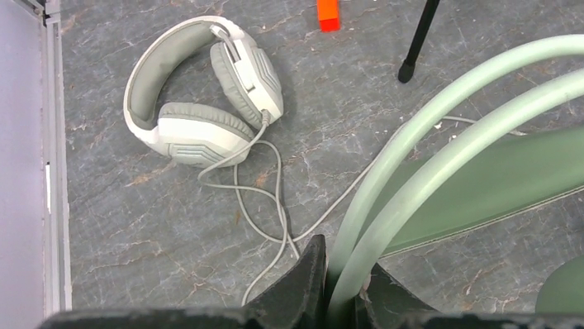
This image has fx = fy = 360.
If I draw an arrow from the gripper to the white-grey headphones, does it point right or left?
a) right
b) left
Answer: b
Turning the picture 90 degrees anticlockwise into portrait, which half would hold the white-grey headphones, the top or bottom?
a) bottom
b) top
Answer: a
